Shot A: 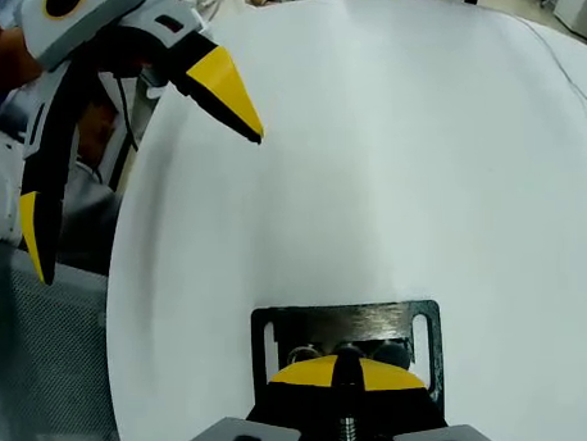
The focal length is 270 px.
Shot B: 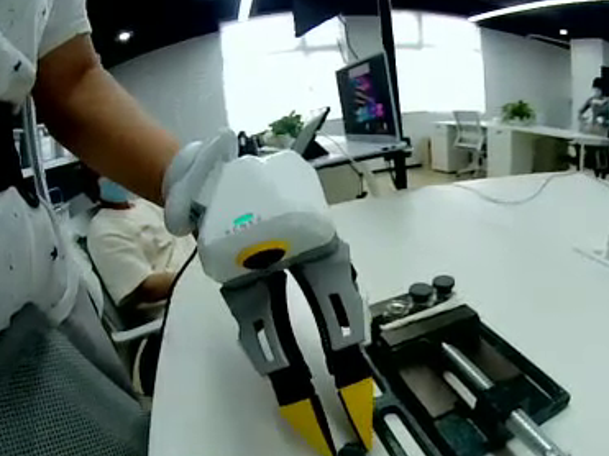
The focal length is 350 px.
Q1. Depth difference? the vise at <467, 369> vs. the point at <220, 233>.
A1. About 0.031 m.

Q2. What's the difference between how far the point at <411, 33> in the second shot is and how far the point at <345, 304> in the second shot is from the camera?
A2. About 3.906 m.

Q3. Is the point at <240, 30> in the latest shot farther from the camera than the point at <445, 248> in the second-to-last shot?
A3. Yes.

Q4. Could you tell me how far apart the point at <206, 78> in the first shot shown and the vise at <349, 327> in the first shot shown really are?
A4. About 0.142 m.

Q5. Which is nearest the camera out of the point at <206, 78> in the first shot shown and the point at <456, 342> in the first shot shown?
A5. The point at <206, 78> in the first shot shown.

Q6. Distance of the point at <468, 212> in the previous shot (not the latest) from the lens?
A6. About 0.188 m.

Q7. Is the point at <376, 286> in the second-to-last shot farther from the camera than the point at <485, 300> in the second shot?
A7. No.

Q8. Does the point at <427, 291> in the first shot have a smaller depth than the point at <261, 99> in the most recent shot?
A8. Yes.

